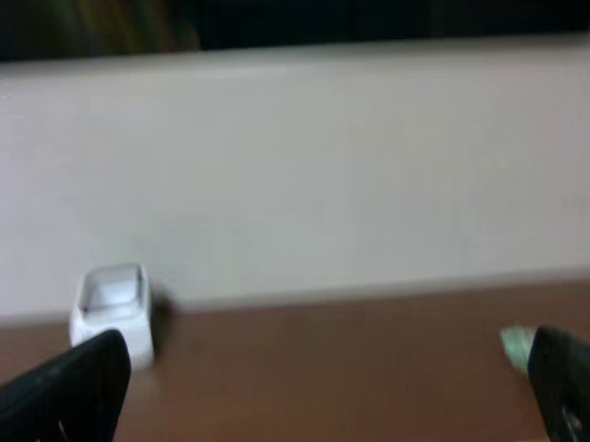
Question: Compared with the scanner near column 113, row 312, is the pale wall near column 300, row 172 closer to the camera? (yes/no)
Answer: no

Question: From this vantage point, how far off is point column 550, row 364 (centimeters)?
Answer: around 8.4 cm

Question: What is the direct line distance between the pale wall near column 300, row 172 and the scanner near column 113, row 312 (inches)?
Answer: around 12.2 in

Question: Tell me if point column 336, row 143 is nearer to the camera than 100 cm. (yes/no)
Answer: yes

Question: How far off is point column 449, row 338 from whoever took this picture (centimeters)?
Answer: around 49.1 cm

